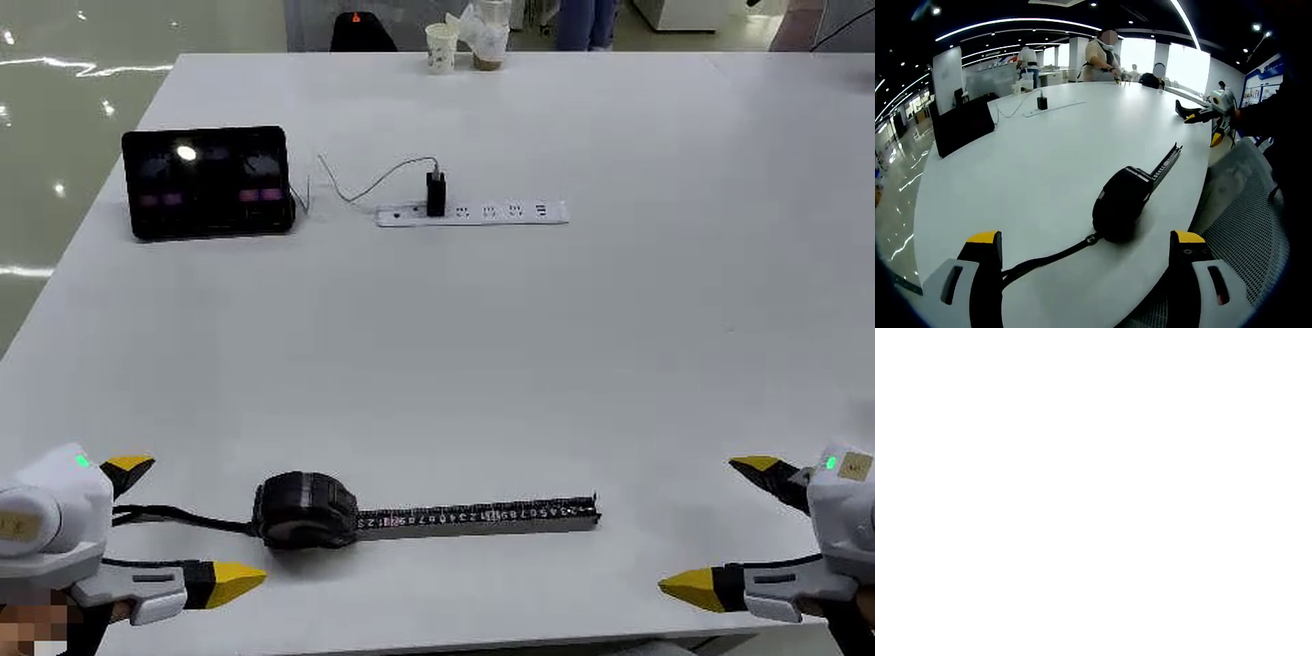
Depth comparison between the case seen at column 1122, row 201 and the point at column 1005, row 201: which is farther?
Looks like the point at column 1005, row 201.
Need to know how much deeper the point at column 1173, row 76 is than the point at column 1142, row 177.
The point at column 1173, row 76 is farther by 3.501 m.
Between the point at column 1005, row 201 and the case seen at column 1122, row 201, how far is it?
My estimate is 0.200 m.
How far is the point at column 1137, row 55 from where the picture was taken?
The point at column 1137, row 55 sits about 4.153 m away.
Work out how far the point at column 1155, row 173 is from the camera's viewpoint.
Roughly 0.274 m from the viewpoint.
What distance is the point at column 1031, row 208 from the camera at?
I'd say 0.215 m.
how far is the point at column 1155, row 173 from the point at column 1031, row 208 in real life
roughly 0.245 m
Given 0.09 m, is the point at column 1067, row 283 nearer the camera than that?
no
